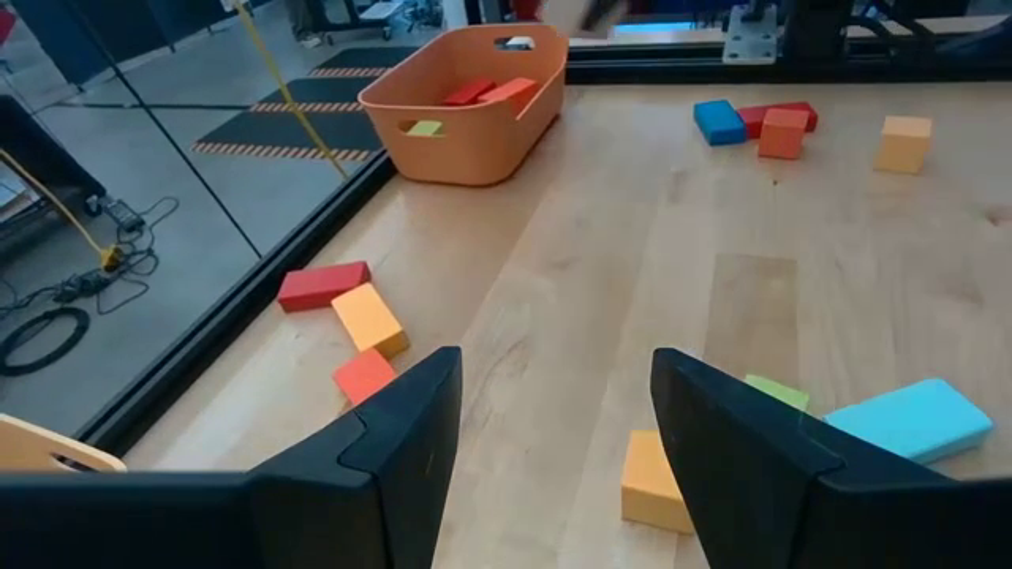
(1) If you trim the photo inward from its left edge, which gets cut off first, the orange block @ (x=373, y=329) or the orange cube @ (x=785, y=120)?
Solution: the orange block
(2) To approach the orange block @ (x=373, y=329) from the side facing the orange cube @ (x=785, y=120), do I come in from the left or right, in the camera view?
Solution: right
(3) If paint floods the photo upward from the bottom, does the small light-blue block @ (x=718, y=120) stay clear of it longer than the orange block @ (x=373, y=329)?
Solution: yes
